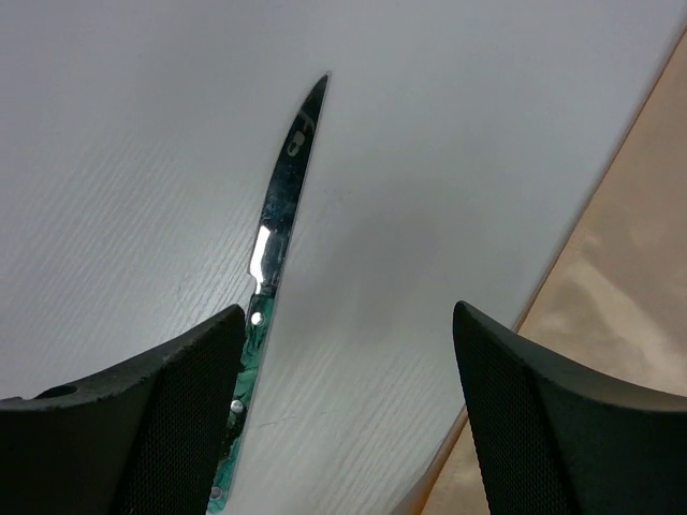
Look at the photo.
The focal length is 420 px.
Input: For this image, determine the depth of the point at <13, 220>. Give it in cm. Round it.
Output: 21 centimetres from the camera.
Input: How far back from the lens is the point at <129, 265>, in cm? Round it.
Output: It's 21 centimetres away.
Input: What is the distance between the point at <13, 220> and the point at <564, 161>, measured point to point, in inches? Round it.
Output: Looks like 11 inches.
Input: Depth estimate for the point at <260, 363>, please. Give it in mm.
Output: Roughly 218 millimetres.
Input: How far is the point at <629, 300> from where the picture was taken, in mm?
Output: Approximately 235 millimetres.
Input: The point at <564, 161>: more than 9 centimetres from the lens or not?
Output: Yes
